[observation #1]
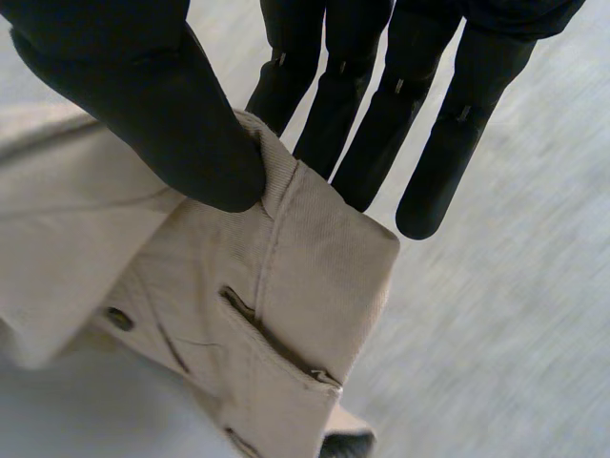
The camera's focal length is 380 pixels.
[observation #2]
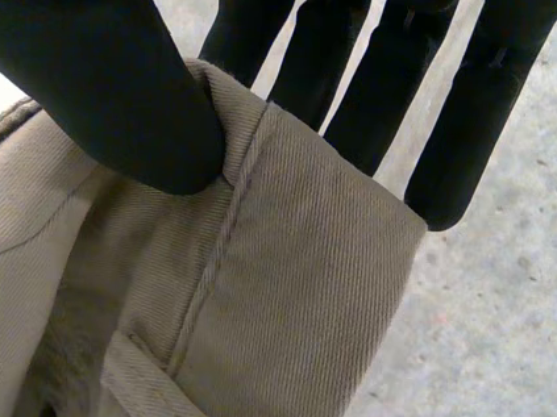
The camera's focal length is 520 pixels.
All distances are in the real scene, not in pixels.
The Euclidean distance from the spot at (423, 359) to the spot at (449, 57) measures 378mm.
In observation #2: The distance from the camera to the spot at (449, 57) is 657mm.
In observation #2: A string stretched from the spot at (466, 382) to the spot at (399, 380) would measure 78mm.
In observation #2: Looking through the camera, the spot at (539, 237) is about 600mm away.
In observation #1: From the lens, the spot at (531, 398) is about 490mm away.
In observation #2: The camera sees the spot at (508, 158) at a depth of 620mm.
